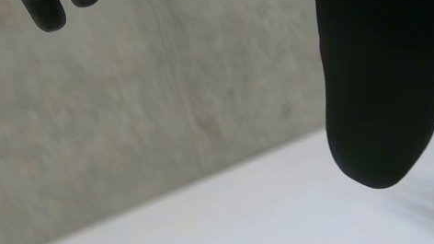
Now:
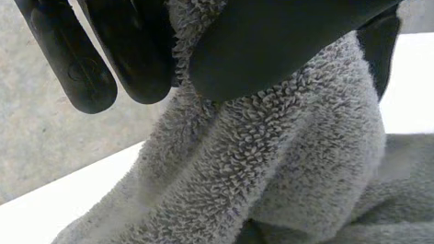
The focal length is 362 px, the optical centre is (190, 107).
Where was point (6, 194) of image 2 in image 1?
[48, 236]
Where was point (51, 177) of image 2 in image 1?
[94, 219]
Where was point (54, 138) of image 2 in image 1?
[100, 180]
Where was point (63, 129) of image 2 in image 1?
[110, 170]
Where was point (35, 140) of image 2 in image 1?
[81, 181]
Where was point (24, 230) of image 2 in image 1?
out of view
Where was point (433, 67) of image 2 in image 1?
out of view
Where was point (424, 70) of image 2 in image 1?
out of view
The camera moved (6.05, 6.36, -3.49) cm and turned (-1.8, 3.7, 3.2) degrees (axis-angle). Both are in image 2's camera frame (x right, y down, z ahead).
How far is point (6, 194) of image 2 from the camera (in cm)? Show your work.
Same point in image 1: (48, 236)
Lens distortion: small
Corrected for the turn = (48, 236) rotated by (1.8, -3.7, -3.2) degrees = (29, 235)
Parallax in y = 235 − 194 = 41 px
Pixels from centre = 235 − 107 = 128 px
Depth = (focal length × move down − pixels from centre × move ahead) ÷ parallax = (362 × 6.36 − 128 × (-3.49)) ÷ 41 = (2302.32 − (-446.72)) ÷ 41 = 2749.04 ÷ 41 = 67.0 cm
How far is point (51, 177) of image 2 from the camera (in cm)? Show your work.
Same point in image 1: (94, 219)
Lens distortion: small
Corrected for the turn = (94, 219) rotated by (1.8, -3.7, -3.2) degrees = (76, 215)
Parallax in y = 215 − 177 = 38 px
Pixels from centre = 215 − 107 = 108 px
Depth = (focal length × move down − pixels from centre × move ahead) ÷ parallax = (362 × 6.36 − 108 × (-3.49)) ÷ 38 = (2302.32 − (-376.92)) ÷ 38 = 2679.24 ÷ 38 = 70.5 cm
